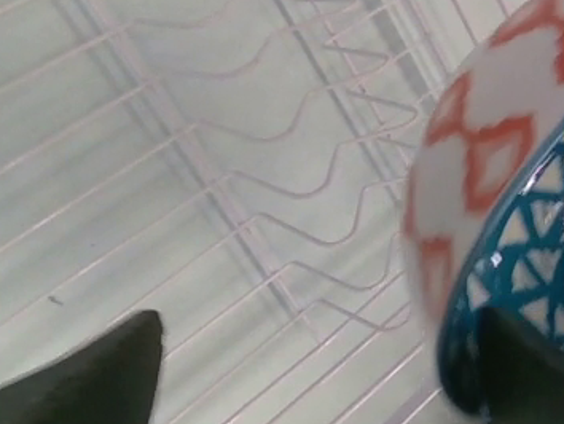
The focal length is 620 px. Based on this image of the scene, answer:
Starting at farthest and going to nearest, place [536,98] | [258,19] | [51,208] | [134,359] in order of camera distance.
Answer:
1. [258,19]
2. [51,208]
3. [134,359]
4. [536,98]

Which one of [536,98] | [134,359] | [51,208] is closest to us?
[536,98]

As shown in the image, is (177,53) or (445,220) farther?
(177,53)

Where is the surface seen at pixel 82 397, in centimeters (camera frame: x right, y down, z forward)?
(-3.1, 2.9, 9.8)

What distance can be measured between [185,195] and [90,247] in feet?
0.190

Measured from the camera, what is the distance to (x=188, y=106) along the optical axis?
1.155 feet

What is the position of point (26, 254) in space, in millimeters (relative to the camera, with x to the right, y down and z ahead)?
(-128, 21, 320)

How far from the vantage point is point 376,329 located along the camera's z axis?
0.389 m

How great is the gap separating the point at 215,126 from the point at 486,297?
0.232 meters

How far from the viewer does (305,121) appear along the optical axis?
14.89 inches

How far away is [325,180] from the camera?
14.91 inches

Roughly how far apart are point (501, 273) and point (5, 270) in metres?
0.253

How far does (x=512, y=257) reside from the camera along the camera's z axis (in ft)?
0.500

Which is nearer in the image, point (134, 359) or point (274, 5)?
point (134, 359)

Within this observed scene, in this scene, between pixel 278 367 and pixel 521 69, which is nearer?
pixel 521 69

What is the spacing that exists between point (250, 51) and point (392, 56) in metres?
0.096

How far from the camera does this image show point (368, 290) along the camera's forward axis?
39.2 cm

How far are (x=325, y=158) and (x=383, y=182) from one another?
0.134 ft

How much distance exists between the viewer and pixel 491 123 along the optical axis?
0.104m

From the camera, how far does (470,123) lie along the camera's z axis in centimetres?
11.0

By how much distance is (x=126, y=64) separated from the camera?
341 millimetres

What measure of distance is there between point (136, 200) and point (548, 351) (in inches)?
10.52

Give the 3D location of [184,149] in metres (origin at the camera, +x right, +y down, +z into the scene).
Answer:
(-0.054, -0.035, 0.351)
